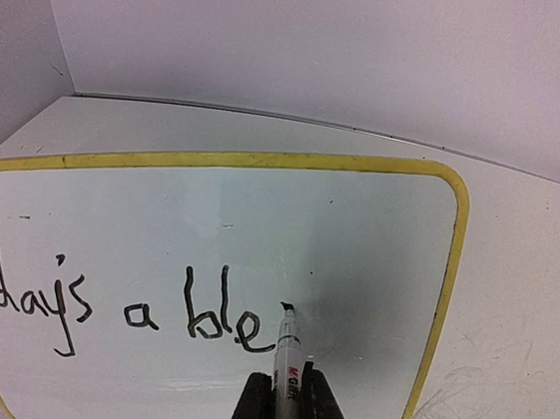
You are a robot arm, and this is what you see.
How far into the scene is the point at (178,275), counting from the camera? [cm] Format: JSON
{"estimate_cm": 14.2}
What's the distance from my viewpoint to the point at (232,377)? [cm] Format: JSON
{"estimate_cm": 15.8}
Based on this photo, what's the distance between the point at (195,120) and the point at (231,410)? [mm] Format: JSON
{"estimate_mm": 486}
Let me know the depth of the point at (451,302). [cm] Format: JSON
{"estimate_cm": 30.6}
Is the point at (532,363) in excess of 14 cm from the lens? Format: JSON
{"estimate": true}
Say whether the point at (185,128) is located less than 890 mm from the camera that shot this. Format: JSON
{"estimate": true}
